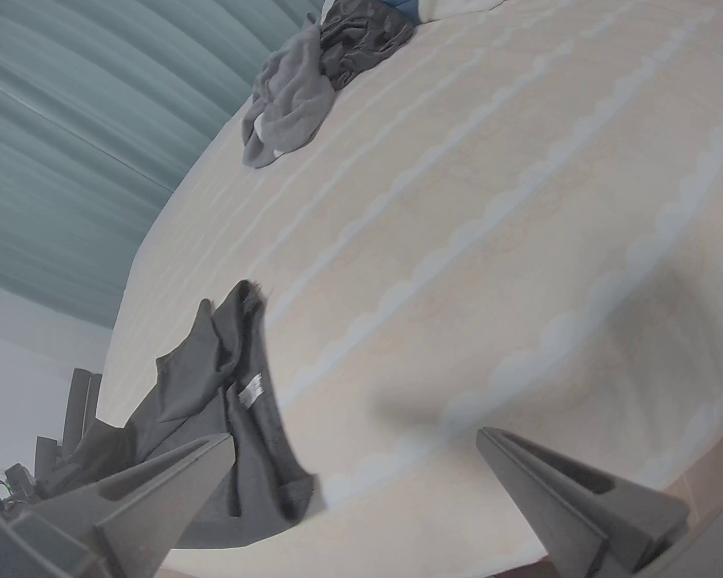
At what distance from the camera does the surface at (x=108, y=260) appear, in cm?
148.5 centimetres
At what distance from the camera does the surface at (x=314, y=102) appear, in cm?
32.0 centimetres
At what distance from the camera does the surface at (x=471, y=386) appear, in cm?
11.6 centimetres
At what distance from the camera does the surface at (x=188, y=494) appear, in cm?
5.5 centimetres
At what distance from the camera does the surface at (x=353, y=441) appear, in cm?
13.8 centimetres
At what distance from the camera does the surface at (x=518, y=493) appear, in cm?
5.9 centimetres
